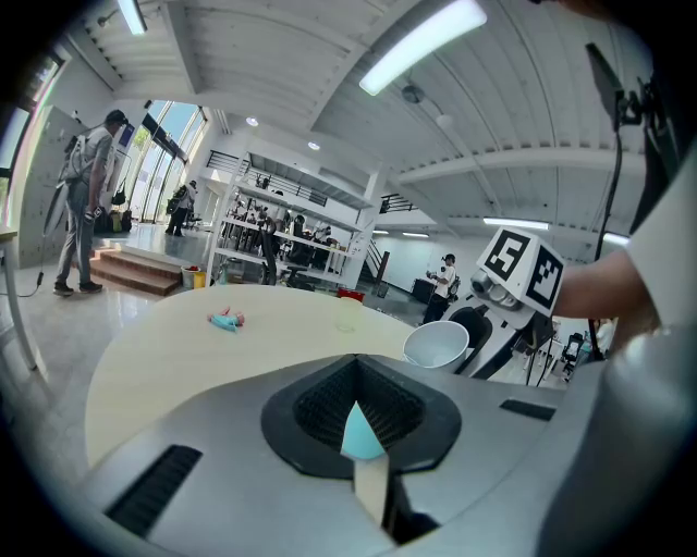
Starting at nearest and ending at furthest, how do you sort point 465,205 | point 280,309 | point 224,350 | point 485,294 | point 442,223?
point 485,294 → point 224,350 → point 280,309 → point 465,205 → point 442,223

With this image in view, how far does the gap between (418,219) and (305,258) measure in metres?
3.60

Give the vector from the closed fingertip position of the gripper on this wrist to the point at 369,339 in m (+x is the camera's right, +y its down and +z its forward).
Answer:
(0.050, 0.160, 0.422)

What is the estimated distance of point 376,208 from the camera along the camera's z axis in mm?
2627

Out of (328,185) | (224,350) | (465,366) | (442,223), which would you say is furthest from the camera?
(442,223)

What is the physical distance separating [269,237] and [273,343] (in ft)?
4.15

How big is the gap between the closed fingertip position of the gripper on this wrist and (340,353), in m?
0.33

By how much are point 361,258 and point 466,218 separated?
10.167 feet

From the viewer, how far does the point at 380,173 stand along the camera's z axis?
8.853 ft

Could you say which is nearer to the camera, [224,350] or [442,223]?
[224,350]

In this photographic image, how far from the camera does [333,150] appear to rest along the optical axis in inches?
91.44

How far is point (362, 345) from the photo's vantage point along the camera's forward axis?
0.48 metres

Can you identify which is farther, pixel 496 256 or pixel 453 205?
pixel 453 205

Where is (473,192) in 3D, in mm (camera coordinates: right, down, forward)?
(2253, -1590, 2464)

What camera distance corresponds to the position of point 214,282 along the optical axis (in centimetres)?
172.0

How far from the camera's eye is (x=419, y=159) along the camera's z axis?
7.434ft

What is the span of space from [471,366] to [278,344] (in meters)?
0.38

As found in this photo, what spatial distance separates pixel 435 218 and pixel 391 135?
2434mm

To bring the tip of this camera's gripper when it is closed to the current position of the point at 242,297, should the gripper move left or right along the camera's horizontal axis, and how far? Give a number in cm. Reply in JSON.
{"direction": "left", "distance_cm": 40.0}

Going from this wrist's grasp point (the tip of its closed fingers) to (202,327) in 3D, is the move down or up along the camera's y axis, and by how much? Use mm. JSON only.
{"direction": "down", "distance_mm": 63}

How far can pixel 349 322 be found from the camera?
1.795 ft

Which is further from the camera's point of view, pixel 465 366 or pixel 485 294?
pixel 485 294

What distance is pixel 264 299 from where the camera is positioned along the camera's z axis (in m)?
0.57

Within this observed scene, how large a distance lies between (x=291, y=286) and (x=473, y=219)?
425.8 cm

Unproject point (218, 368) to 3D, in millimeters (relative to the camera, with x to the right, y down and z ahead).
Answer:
(-232, 159, 216)

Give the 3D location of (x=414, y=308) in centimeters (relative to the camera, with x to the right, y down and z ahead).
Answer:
(171.8, 88.2, 436.3)

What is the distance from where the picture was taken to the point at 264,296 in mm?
600
